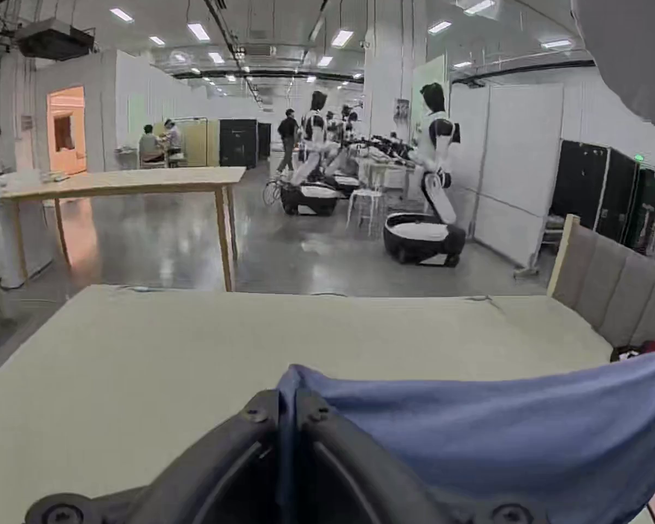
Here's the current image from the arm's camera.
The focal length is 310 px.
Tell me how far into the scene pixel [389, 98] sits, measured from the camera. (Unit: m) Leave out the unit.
5.27
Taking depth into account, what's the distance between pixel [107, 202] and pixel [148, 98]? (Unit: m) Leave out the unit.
3.58
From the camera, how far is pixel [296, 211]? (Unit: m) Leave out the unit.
3.79
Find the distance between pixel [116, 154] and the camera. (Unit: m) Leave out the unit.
5.31
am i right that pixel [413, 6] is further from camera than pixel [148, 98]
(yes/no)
no
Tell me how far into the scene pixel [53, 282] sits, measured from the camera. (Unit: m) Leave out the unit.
1.73
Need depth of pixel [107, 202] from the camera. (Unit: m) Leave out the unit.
4.31
